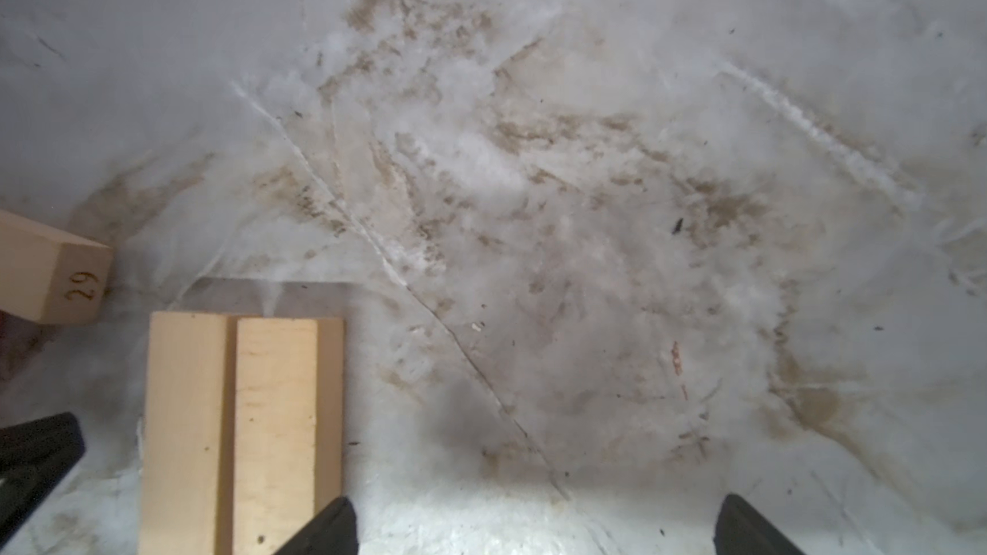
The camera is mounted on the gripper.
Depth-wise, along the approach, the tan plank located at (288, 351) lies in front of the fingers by 0.032 meters.
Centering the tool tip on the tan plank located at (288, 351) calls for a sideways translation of 0.070 meters to the left.
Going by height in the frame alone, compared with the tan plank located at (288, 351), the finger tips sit lower.
